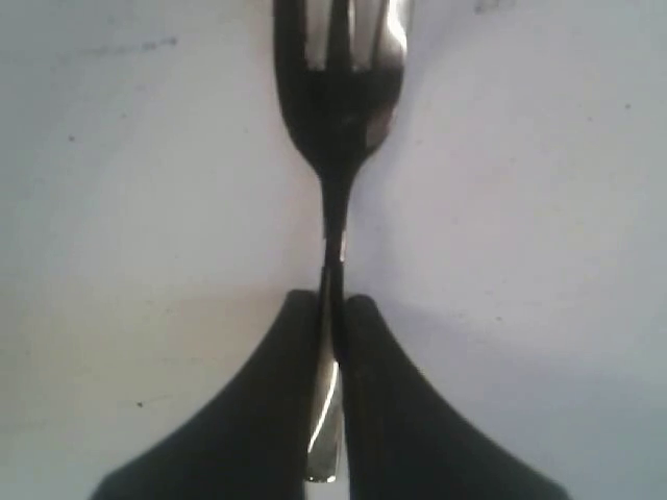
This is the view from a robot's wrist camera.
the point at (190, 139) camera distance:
10.2cm
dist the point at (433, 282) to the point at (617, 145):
4.7cm
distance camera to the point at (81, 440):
13.1cm
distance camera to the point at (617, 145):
10.6cm
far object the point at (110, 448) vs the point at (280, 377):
the point at (110, 448)
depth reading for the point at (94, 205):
10.4cm
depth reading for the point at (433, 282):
11.8cm
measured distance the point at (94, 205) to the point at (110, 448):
6.8cm
